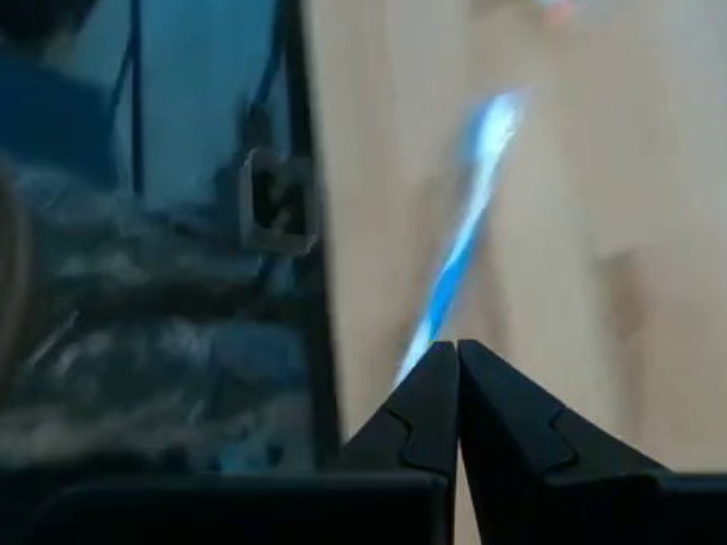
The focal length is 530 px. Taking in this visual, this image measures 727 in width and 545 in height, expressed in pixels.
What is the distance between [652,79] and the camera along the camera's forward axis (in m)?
0.199

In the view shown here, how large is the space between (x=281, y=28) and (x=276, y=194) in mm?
127

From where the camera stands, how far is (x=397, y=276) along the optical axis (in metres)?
0.263

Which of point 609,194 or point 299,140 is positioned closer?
point 609,194

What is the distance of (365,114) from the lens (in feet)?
0.937

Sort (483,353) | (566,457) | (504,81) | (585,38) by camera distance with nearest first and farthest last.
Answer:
(566,457) < (483,353) < (585,38) < (504,81)

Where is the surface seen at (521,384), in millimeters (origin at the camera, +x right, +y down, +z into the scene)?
(24, 17, 80)

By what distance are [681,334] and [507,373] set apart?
0.137 metres

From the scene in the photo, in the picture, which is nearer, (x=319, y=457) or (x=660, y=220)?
(x=660, y=220)

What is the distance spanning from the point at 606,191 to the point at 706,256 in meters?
0.045

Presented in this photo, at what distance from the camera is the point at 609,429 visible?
0.198 meters

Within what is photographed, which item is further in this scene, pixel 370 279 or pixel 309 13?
pixel 309 13

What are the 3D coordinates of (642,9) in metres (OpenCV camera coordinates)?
(0.113, -0.107, 0.204)

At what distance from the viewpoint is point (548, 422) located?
6.7cm

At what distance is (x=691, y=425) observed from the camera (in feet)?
0.594

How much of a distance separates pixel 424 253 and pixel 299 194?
0.079 m

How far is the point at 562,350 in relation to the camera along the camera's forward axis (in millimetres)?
212

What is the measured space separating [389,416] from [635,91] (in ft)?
0.631

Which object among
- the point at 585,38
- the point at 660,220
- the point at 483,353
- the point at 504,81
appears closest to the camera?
the point at 483,353

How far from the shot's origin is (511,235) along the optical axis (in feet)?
0.752

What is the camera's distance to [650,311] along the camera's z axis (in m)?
0.193

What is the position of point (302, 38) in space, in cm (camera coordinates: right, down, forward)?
(-3.6, -14.1, 32.2)

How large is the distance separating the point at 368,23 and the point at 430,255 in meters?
0.137
